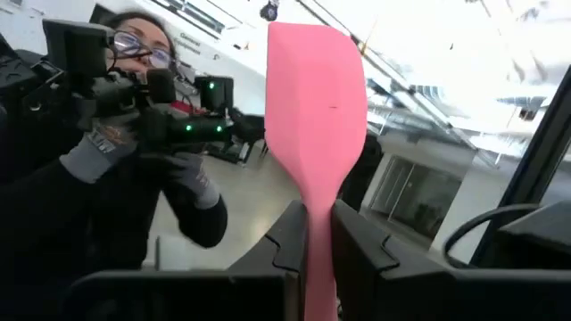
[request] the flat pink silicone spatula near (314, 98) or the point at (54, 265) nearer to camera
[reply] the flat pink silicone spatula near (314, 98)
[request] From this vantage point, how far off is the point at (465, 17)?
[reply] 281.7 centimetres
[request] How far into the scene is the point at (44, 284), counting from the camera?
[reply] 53.5 centimetres
